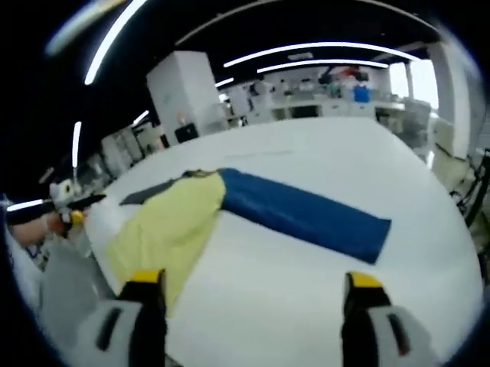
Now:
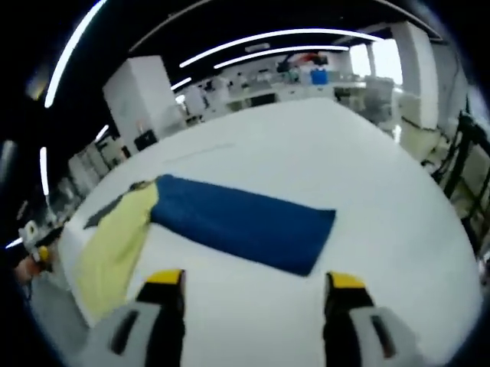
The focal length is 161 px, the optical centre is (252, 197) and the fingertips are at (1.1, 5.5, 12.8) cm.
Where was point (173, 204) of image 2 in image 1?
[246, 196]
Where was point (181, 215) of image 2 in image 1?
[258, 207]
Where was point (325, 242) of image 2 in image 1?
[383, 243]
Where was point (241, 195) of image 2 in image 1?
[316, 198]
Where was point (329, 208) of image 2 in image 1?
[386, 218]
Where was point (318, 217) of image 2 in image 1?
[377, 224]
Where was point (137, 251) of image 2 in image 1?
[206, 235]
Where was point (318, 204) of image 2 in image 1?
[376, 215]
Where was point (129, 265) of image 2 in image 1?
[195, 248]
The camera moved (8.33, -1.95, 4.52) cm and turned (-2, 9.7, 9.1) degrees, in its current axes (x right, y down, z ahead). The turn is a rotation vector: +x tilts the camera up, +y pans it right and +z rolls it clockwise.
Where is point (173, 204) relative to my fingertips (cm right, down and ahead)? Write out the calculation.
Same point in image 1: (246, 196)
Lens distortion: too large to triangulate
Depth ~ 28.0 cm
Right of the camera ~ -15.1 cm
Down from the camera ~ 1.3 cm
From the fingertips = (right, down, depth) - fingertips = (-15.1, 1.3, 28.0) - (1.1, 5.5, 12.8) = (-16.2, -4.2, 15.2) cm
Between the fingers? no
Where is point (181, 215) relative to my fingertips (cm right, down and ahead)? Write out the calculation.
Same point in image 1: (258, 207)
Lens distortion: too large to triangulate
Depth ~ 24.6 cm
Right of the camera ~ -11.8 cm
Down from the camera ~ 2.9 cm
From the fingertips = (right, down, depth) - fingertips = (-11.8, 2.9, 24.6) - (1.1, 5.5, 12.8) = (-12.9, -2.6, 11.8) cm
Between the fingers? no
